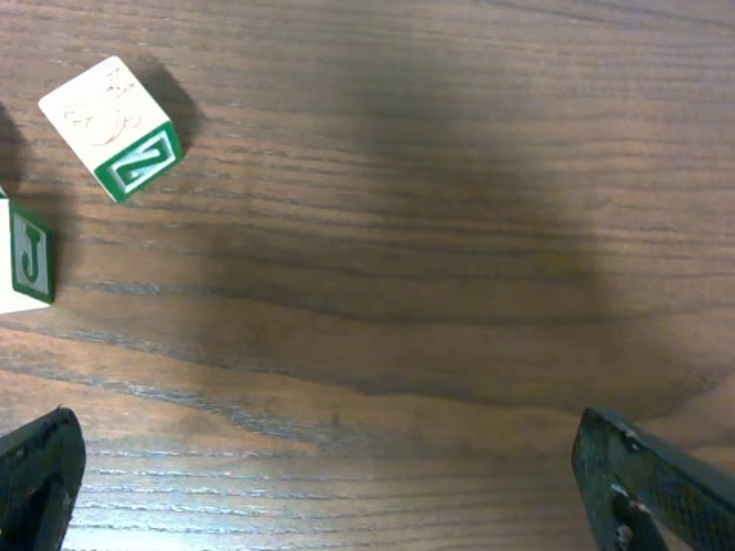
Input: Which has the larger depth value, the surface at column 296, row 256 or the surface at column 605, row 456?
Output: the surface at column 296, row 256
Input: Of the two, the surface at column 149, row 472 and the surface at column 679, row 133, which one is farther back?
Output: the surface at column 679, row 133
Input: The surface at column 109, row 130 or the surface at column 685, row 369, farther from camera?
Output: the surface at column 685, row 369
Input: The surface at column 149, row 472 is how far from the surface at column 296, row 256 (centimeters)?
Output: 9.0 cm
